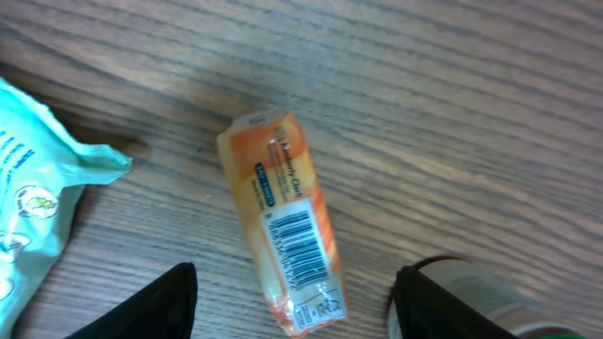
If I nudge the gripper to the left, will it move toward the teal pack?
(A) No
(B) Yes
(B)

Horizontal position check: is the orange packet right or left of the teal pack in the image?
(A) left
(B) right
(B)

